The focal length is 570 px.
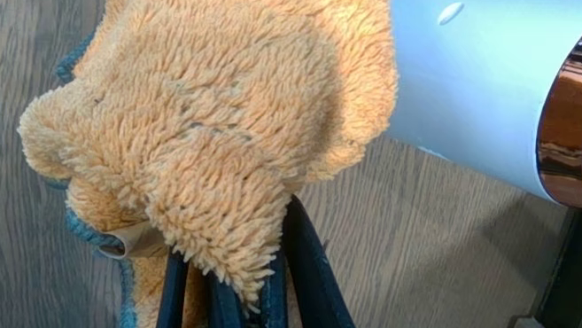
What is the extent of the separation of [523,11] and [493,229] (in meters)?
0.273

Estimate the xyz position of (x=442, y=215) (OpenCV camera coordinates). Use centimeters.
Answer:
(11.1, 4.0, 45.2)

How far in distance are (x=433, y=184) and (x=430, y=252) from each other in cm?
5.5

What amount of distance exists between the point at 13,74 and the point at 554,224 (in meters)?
0.408

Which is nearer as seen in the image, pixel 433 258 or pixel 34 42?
pixel 34 42

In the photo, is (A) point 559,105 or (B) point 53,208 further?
(B) point 53,208

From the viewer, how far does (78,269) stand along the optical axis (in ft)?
1.367

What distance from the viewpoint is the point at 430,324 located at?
0.481 meters

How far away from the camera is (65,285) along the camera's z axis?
0.419 metres

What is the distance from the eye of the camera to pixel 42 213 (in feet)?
1.316

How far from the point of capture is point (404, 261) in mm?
460

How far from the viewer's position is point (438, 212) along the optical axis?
1.479ft

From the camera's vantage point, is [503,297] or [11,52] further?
[503,297]

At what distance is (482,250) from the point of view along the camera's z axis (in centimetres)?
46.4

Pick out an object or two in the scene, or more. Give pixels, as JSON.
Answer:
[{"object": "cloth", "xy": [219, 89]}]

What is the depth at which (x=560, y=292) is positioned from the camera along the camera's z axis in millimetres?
462

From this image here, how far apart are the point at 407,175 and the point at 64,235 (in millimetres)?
260

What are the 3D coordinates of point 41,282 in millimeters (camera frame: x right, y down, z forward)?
(-196, 92, 416)
